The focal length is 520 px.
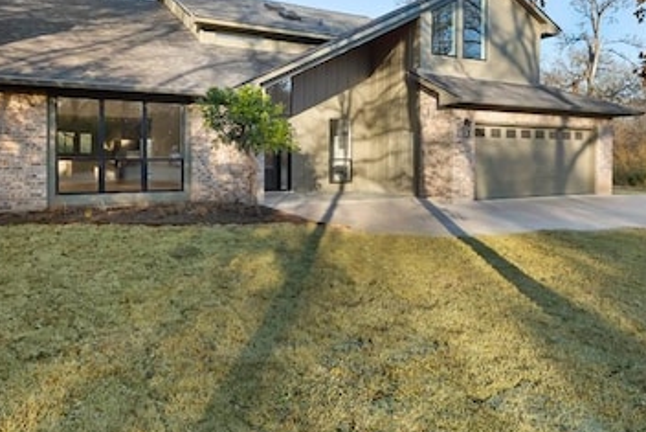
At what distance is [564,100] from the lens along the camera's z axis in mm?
15458

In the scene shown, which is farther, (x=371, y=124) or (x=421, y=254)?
(x=371, y=124)

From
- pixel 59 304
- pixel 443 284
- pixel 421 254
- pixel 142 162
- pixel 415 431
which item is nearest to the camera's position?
pixel 415 431

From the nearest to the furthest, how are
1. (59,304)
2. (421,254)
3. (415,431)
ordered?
(415,431) < (59,304) < (421,254)

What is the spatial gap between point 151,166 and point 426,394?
9032 millimetres

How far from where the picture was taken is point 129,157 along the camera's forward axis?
10883 millimetres

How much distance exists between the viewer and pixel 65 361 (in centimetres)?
393

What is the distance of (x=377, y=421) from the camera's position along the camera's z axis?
322 cm

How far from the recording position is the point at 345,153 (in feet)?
50.6

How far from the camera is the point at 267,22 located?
1478cm

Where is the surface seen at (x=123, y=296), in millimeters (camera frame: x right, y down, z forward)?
(-2105, 833, 5447)

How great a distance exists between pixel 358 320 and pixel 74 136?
8.00 meters

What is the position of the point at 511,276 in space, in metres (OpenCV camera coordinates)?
(2.32, 0.72, 6.62)

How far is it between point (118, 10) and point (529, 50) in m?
12.8

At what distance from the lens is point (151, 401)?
339 centimetres

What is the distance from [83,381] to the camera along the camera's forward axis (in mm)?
3620

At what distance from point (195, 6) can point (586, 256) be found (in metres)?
12.0

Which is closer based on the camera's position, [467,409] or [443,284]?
[467,409]

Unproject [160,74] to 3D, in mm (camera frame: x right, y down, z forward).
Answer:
(-3607, -3151, 11094)

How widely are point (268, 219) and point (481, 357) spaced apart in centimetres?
596

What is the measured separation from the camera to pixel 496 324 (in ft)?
16.3

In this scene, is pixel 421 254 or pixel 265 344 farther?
pixel 421 254

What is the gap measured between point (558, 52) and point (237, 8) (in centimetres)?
2287
